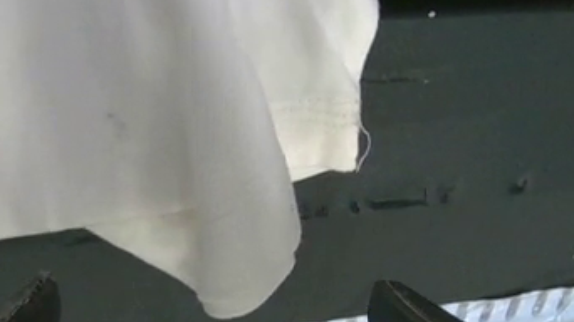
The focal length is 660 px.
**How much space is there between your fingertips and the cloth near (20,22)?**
Approximately 7.9 cm.

